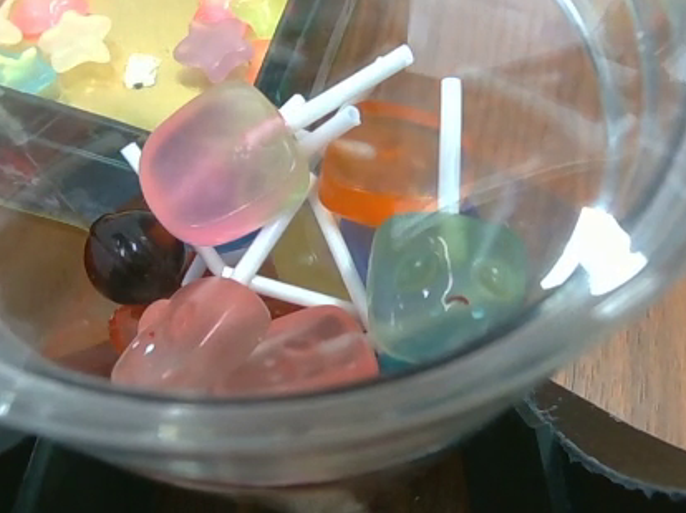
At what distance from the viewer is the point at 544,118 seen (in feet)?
0.605

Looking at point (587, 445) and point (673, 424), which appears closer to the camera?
point (587, 445)

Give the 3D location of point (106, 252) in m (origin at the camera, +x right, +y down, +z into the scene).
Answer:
(-0.033, -0.001, 0.092)

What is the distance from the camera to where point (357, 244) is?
0.094m

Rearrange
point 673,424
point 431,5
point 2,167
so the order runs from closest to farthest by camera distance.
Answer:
point 673,424 → point 2,167 → point 431,5

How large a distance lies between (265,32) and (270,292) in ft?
0.395

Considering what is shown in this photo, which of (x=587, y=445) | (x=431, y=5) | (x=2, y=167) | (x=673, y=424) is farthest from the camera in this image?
(x=431, y=5)

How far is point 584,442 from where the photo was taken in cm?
8.2

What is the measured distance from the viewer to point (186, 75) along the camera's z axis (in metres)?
0.182

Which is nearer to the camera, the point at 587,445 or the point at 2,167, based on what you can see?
the point at 587,445

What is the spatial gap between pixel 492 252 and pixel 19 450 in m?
0.064

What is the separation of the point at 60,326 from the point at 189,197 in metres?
0.091

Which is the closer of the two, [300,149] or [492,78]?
[300,149]

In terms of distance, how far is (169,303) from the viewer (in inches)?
3.51

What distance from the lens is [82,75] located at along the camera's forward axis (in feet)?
0.599

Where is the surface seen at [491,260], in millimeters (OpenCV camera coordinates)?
(20, 1, 87)

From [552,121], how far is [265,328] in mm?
130

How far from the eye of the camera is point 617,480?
0.213 ft

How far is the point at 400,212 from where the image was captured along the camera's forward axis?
0.092 metres

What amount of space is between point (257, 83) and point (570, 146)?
90 mm

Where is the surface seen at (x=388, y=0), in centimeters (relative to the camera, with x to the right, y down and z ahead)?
(1.5, -8.2, 20.2)

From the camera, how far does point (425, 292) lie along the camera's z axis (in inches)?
3.40

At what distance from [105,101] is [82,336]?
0.066 metres
